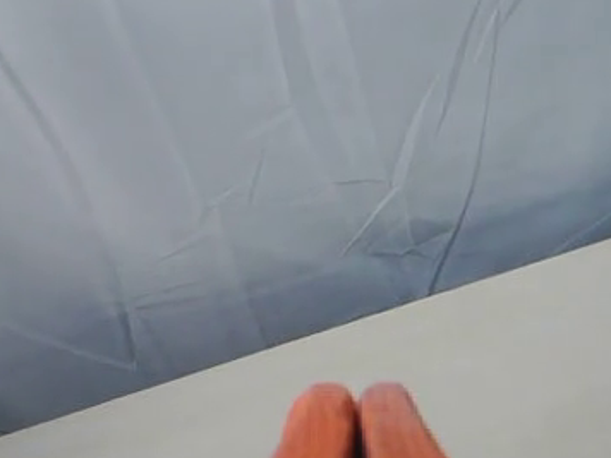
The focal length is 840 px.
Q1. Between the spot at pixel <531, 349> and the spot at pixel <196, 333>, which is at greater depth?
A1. the spot at pixel <196, 333>

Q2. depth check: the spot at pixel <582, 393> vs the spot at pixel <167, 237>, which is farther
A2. the spot at pixel <167, 237>

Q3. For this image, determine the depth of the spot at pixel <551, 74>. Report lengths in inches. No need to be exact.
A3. about 28 inches

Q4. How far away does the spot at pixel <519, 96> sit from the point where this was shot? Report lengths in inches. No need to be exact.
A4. about 28 inches

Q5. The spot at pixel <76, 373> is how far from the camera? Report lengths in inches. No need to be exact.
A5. about 31 inches

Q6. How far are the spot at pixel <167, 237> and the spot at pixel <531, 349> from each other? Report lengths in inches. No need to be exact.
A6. about 12 inches

